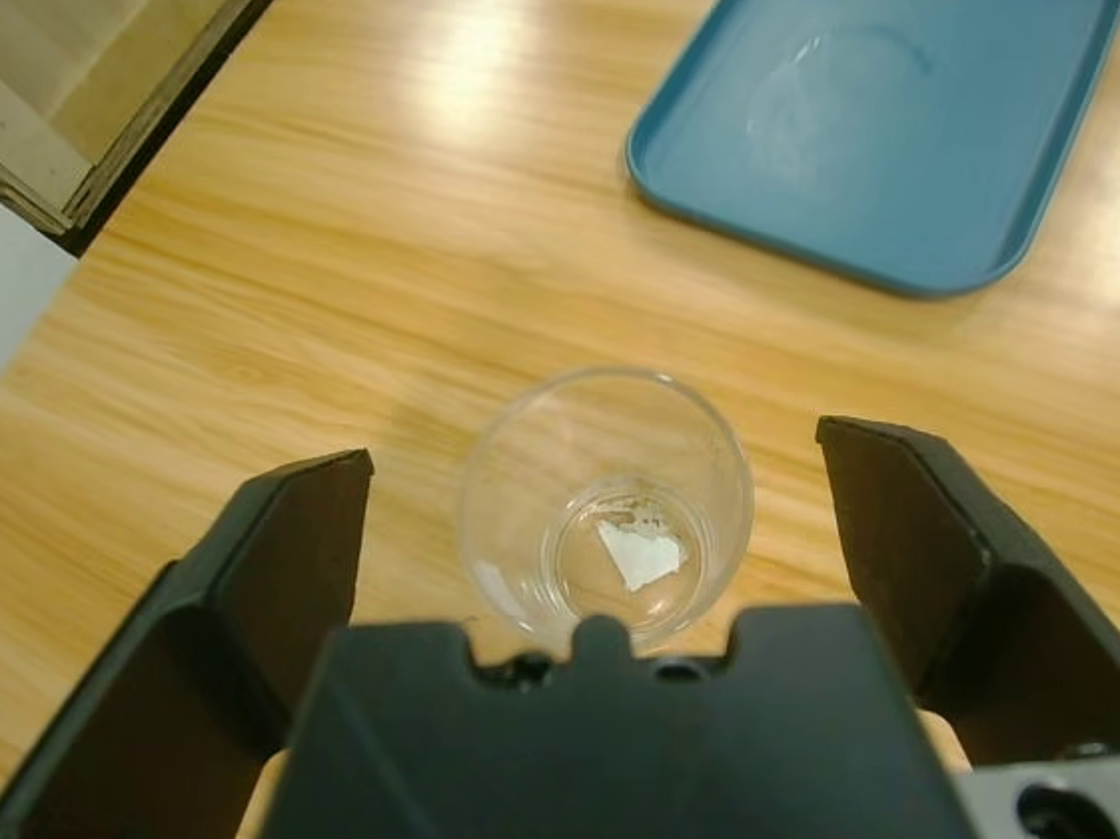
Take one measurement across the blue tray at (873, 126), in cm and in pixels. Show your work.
True size ≈ 17.1 cm
Edge pixels: (701, 26), (1067, 152)
Size in pixels = sqrt((1067 - 701)^2 + (152 - 26)^2) = 387 px
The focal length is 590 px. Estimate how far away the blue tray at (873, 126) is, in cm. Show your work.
Distance = focal length * true size / size in pixels = 590 * 17.1 / 387 = 26.1 cm
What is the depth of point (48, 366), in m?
0.29
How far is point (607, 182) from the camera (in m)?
0.28
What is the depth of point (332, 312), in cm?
27.7
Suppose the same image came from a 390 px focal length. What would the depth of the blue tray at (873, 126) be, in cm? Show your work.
Distance = focal length * true size / size in pixels = 390 * 17.1 / 387 = 17.2 cm
